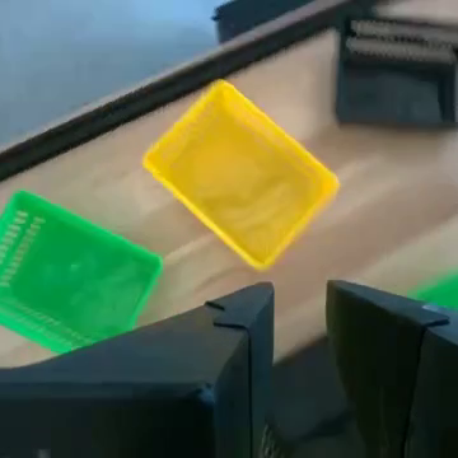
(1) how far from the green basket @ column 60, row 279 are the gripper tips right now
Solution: I estimate 37.3 cm.
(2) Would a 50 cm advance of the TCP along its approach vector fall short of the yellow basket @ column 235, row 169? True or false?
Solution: false
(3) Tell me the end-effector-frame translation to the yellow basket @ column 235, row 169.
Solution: The gripper should go 3.6 cm left, 3.5 cm down and 35.2 cm forward.
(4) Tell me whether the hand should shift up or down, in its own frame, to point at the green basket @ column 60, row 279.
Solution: In the tool frame, the vertical direction toward the green basket @ column 60, row 279 is down.
